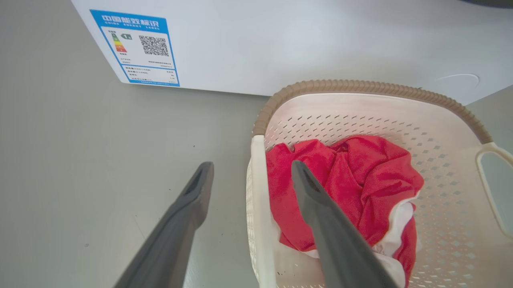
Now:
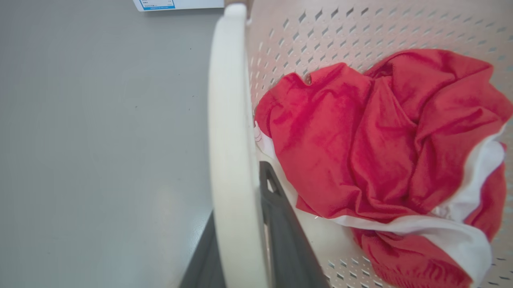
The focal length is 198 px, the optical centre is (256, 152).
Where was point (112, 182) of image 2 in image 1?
out of view
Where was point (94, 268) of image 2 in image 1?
out of view
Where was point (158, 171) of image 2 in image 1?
out of view
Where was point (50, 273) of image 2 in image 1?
out of view
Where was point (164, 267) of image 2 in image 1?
out of view
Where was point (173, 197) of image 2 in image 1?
out of view
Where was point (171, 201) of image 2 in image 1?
out of view
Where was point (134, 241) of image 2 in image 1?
out of view
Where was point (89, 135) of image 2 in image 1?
out of view
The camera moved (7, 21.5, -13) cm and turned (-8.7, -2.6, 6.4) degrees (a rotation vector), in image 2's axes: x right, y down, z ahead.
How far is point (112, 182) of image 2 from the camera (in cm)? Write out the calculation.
Match in image 1: out of view, so can't triangulate
Estimated depth ≈ 33.8 cm
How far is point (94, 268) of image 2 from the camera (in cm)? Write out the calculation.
Match in image 1: out of view, so can't triangulate
Estimated depth ≈ 30.6 cm
